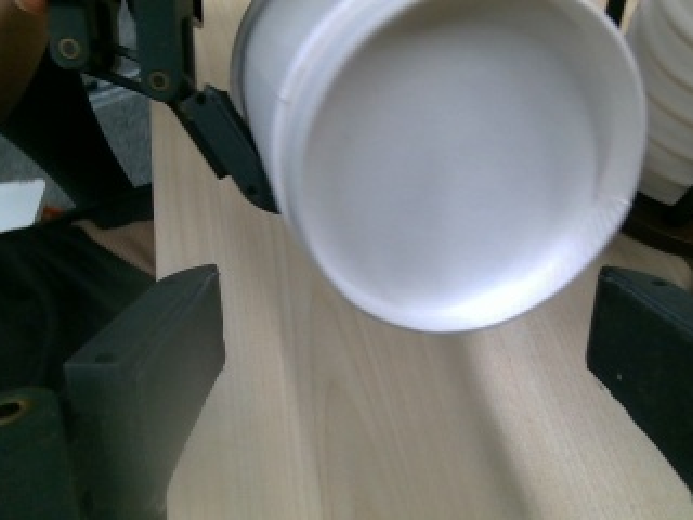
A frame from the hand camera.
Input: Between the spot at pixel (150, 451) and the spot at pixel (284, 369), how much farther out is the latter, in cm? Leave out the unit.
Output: 12.5
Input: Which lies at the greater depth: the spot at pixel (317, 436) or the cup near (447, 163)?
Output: spot at pixel (317, 436)
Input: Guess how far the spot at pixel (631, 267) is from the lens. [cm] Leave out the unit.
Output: 18.1
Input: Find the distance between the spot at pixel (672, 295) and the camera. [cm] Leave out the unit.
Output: 7.9
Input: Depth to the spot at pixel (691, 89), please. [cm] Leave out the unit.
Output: 13.6
